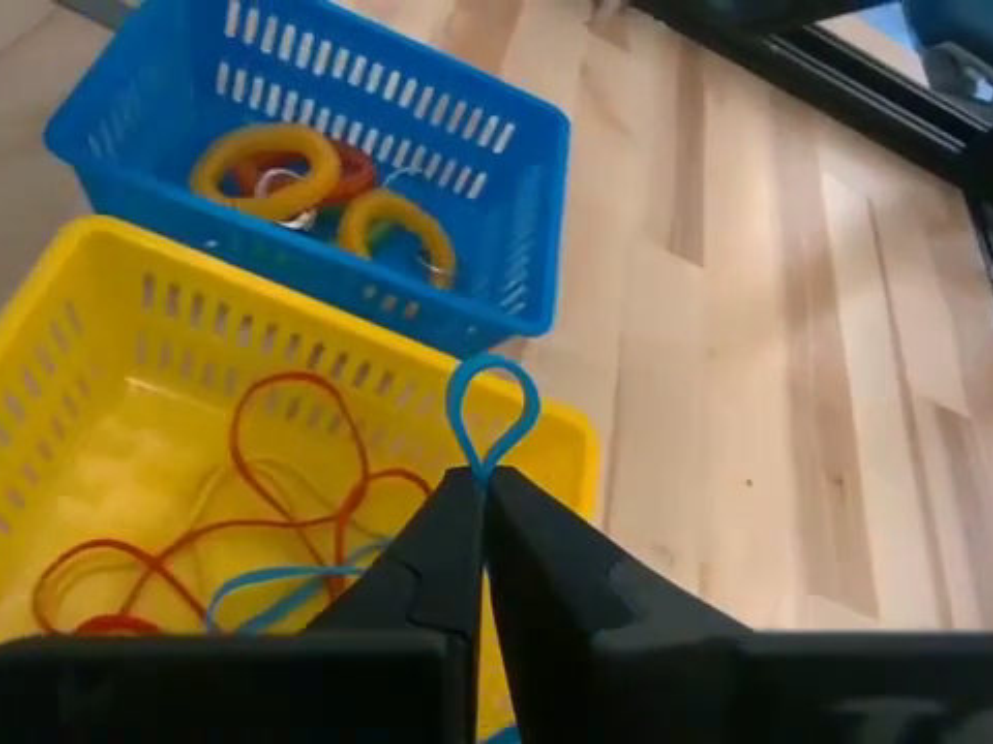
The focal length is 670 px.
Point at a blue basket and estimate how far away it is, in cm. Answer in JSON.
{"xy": [212, 65], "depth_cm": 25.9}
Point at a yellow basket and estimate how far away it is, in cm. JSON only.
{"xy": [65, 451], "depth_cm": 18.6}
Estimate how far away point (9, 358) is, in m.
0.149
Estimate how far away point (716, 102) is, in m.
0.431
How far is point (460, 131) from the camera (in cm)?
27.1
